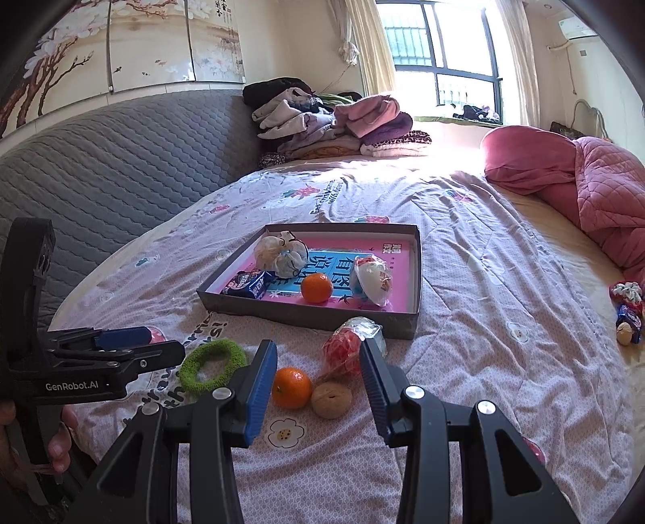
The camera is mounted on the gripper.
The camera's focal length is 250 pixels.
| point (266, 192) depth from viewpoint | 76.7 cm |
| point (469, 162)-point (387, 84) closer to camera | Point (469, 162) |
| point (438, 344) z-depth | 23.3 cm |
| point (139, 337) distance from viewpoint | 18.4 cm |
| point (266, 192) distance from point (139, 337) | 68.0 cm |
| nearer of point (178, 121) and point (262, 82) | Point (178, 121) |
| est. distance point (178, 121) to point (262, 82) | 70.5 cm |
